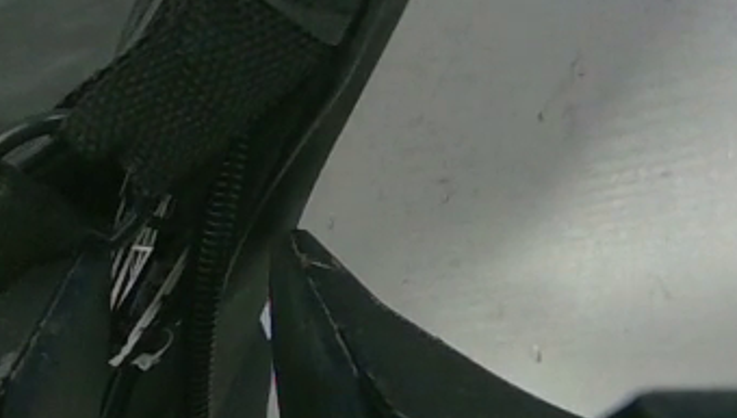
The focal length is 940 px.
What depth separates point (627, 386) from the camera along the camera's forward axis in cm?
27.8

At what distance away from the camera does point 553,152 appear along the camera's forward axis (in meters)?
0.284

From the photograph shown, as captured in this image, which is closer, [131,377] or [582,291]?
[131,377]

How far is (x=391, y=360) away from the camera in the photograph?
0.306 ft

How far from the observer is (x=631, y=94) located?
279mm

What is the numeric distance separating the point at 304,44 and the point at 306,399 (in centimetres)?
4.3

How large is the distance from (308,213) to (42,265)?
0.177 metres

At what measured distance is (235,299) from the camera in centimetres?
14.3

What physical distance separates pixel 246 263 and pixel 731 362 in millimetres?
176

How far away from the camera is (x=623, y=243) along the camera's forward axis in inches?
10.98

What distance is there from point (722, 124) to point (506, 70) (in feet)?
0.195

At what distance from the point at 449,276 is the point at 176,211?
6.70 inches

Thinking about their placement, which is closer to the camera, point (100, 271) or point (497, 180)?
point (100, 271)

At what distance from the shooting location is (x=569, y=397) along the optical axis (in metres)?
0.281

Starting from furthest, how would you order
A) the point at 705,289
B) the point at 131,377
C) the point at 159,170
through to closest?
the point at 705,289
the point at 131,377
the point at 159,170

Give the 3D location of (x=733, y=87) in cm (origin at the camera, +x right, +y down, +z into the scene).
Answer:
(9.7, -3.4, 27.3)

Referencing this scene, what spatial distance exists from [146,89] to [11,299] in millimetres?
31

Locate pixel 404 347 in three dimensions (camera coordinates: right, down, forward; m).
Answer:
(0.003, 0.014, 0.098)

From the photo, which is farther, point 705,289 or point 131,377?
point 705,289

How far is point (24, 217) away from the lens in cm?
12.1

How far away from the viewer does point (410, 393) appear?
84 mm

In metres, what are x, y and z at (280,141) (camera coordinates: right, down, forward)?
(-0.012, -0.009, 0.127)

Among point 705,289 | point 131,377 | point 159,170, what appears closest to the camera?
point 159,170
